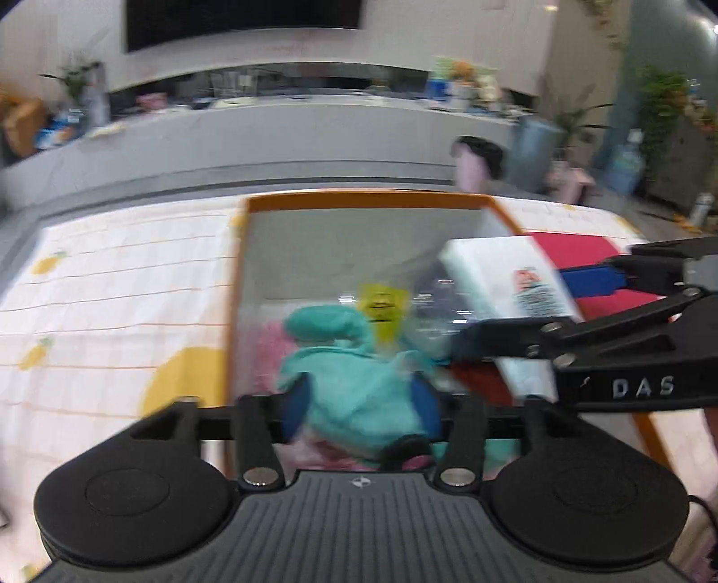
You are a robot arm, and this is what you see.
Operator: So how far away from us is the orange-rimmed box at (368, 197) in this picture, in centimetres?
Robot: About 26.1 centimetres from the camera.
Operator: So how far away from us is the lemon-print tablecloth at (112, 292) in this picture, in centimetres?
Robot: About 30.6 centimetres from the camera.
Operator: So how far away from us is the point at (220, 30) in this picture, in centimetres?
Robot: About 107.6 centimetres from the camera.
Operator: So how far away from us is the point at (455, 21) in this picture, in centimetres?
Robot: About 126.6 centimetres from the camera.
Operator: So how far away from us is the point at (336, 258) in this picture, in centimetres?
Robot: About 29.7 centimetres from the camera.
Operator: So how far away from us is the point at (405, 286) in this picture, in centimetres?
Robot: About 33.6 centimetres from the camera.
